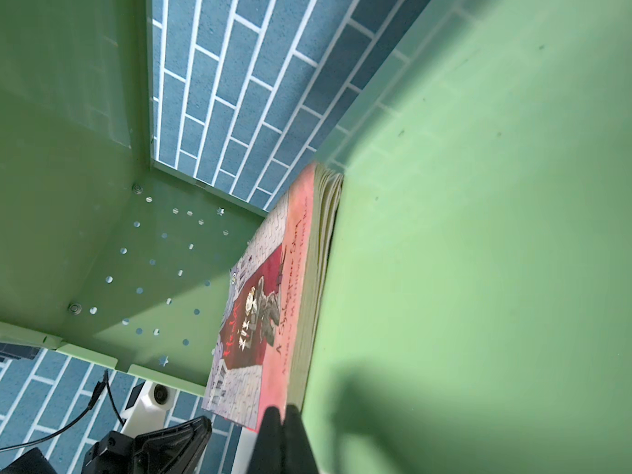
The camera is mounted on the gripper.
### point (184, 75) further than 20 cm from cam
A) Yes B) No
A)

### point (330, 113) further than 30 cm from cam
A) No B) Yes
B)

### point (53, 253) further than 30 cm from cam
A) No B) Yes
A)

